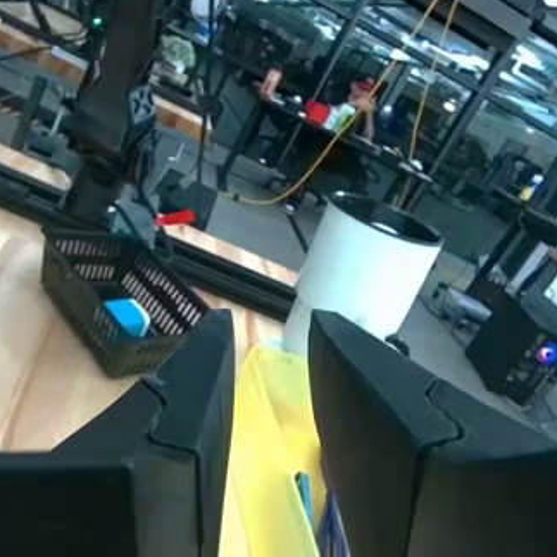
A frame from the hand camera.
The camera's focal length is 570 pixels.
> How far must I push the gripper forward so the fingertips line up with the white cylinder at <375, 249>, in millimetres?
332 mm
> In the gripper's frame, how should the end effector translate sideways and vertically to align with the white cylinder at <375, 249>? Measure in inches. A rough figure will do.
right: 4 in, down: 4 in
